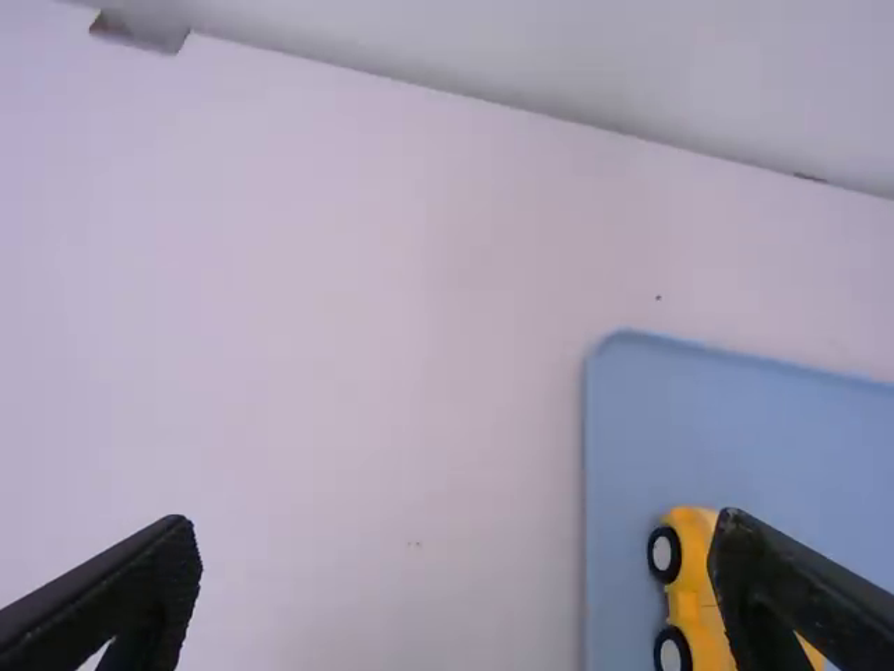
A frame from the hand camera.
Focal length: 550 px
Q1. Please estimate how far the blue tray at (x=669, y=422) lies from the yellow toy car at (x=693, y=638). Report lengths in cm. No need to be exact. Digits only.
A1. 12

